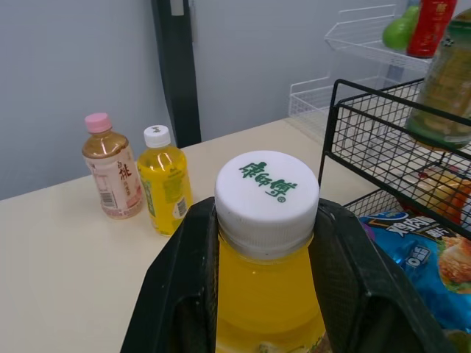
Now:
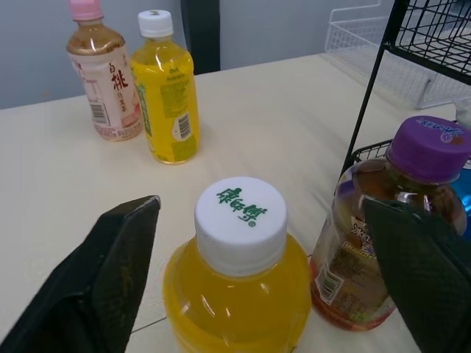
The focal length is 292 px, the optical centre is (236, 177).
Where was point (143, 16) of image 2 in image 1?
[147, 133]
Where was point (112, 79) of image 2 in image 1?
[120, 173]
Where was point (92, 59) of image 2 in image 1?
[104, 161]
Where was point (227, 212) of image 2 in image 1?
moved
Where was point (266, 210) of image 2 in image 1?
moved
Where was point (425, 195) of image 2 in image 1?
hidden
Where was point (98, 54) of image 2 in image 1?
[109, 156]
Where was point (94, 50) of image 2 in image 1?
[105, 154]
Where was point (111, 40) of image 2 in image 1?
[118, 143]
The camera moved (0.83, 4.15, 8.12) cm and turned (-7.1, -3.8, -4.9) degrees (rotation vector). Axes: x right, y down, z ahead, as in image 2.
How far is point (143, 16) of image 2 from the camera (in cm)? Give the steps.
Match in image 1: (147, 133)
Lens distortion: small
Without the rotation = (147, 133) rotated by (7.1, 3.8, 4.9) degrees = (171, 89)
Shift in y = 89 − 16 = 73 px
Pixels from centre = 89 − 177 = -88 px
Depth = (focal length × move down − pixels from centre × move ahead) ÷ shift = (292 × 4.15 − (-88) × 8.12) ÷ 73 = (1211.8 − (-714.56)) ÷ 73 = 1926.36 ÷ 73 = 26.4 cm
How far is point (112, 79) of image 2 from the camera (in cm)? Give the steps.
Match in image 1: (120, 173)
Lens distortion: small
Without the rotation = (120, 173) rotated by (7.1, 3.8, 4.9) degrees = (143, 128)
Shift in y = 128 − 79 = 49 px
Pixels from centre = 128 − 177 = -49 px
Depth = (focal length × move down − pixels from centre × move ahead) ÷ shift = (292 × 4.15 − (-49) × 8.12) ÷ 49 = (1211.8 − (-397.88)) ÷ 49 = 1609.68 ÷ 49 = 32.9 cm
